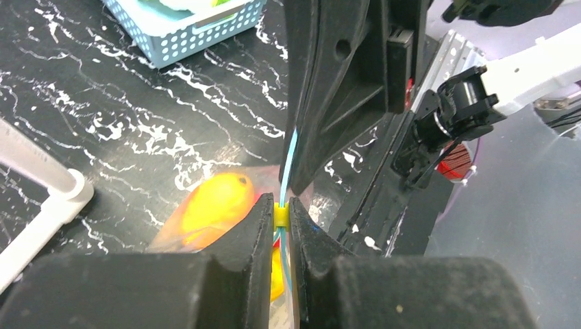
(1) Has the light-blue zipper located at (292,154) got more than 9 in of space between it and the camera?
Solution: nope
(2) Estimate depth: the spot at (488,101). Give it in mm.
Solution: 382 mm
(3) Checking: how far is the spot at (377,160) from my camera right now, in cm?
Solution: 49.0 cm
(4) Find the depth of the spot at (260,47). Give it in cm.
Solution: 50.1 cm
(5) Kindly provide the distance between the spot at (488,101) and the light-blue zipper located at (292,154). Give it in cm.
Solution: 35.4 cm
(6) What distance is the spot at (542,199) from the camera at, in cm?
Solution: 55.8 cm
